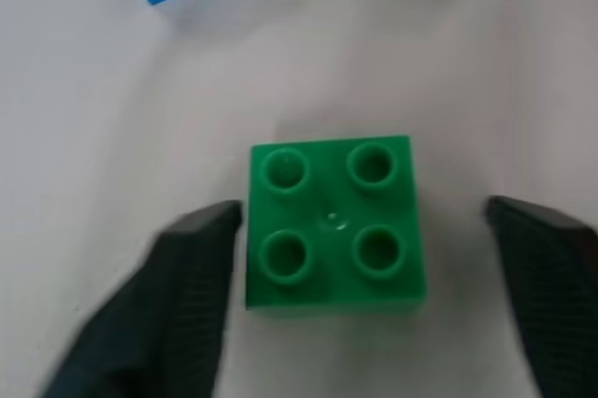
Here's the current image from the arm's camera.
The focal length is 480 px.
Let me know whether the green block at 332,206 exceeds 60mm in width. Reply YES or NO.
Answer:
NO
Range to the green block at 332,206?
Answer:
Depth: 92mm.
